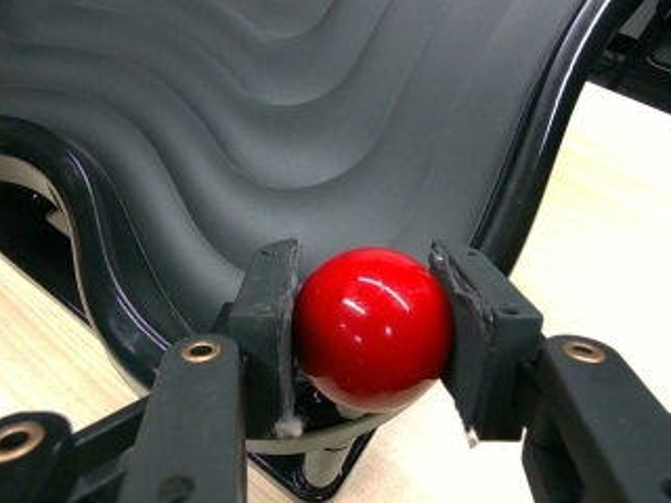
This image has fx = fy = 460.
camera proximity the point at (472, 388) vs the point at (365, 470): The point at (472, 388).
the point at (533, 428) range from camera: 7.1cm.
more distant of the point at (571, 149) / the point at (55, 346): The point at (571, 149).
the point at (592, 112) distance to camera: 41.1cm.
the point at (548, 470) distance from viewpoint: 6.7cm.
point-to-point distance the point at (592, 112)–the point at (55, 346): 44.9cm.
